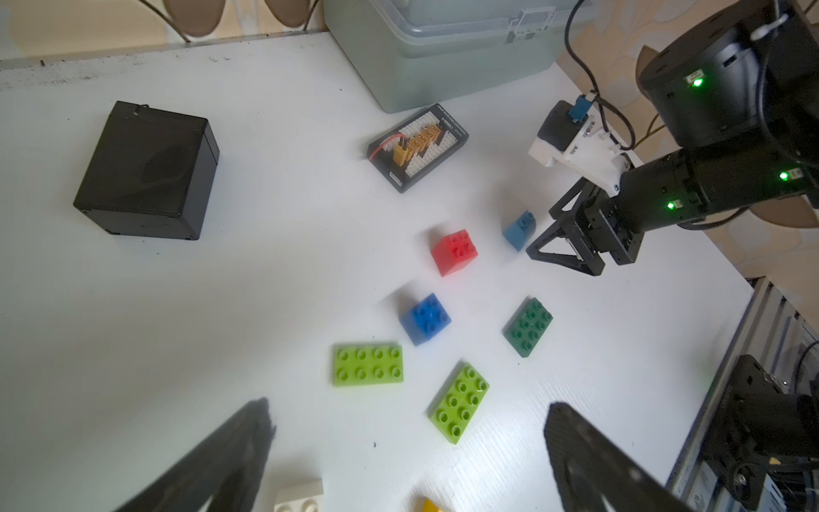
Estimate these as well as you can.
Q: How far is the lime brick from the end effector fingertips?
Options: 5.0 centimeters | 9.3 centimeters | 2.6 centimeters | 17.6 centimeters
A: 17.6 centimeters
